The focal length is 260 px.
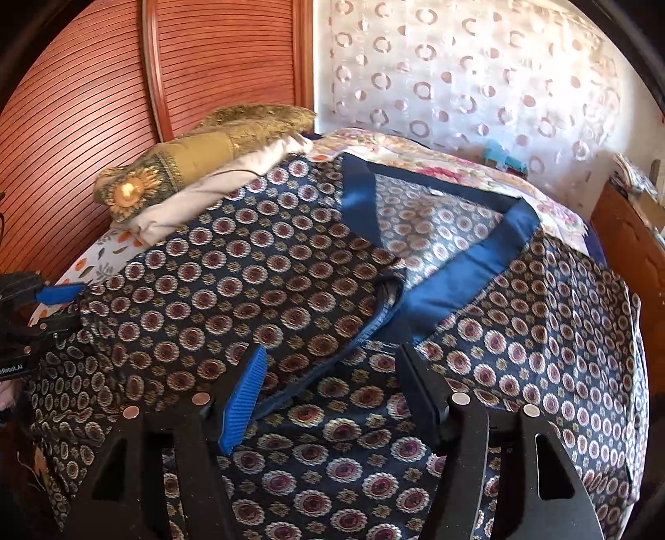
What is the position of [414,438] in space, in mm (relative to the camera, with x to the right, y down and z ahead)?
(46, 88, 119)

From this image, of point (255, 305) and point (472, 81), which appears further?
point (472, 81)

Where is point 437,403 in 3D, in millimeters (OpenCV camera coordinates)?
(34, 40, 72)

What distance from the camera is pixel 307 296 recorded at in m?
0.186

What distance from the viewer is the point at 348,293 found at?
18.8cm

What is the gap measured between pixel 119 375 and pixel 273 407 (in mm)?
122

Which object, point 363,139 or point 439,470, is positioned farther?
point 363,139

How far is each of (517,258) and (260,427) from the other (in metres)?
0.257

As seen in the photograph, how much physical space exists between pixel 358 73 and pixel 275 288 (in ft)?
6.638

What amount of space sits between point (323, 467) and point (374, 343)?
8.4cm

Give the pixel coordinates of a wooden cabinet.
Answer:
[627, 249]

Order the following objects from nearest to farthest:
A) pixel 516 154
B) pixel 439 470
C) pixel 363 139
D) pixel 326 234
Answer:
1. pixel 439 470
2. pixel 326 234
3. pixel 363 139
4. pixel 516 154

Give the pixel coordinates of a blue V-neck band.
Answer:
[461,270]

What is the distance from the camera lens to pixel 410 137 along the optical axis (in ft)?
5.423

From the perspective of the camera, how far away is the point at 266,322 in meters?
0.170

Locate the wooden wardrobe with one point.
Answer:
(124, 83)

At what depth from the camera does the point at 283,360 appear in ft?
0.500

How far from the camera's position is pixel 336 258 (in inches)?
8.36

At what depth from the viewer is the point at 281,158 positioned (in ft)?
0.961

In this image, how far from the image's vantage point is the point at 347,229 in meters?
0.234
